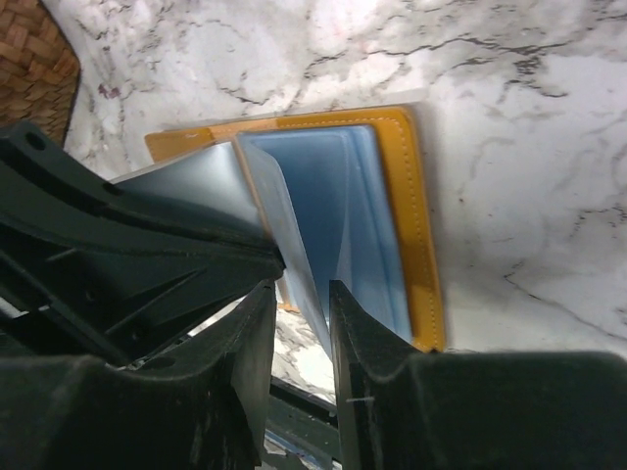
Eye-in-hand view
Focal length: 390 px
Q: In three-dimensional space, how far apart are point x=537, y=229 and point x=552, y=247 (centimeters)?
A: 0.7
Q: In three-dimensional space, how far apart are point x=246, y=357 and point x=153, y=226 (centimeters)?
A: 9.7
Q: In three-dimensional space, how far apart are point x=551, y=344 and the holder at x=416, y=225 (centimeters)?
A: 6.2
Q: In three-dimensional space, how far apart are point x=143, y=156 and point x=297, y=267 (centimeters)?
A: 13.3
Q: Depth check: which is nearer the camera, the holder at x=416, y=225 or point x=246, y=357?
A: point x=246, y=357
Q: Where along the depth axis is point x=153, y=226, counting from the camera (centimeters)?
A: 16.3
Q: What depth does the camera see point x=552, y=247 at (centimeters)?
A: 11.5
